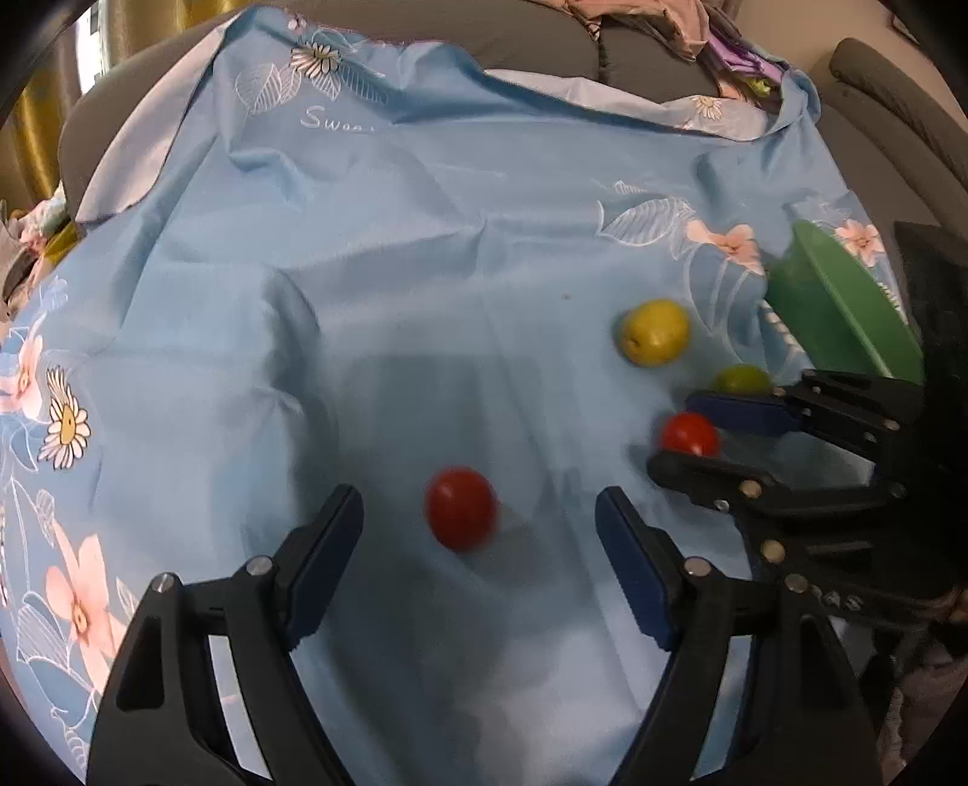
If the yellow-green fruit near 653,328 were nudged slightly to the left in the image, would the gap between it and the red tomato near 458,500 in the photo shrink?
Yes
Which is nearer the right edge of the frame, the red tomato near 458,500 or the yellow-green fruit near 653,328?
The yellow-green fruit
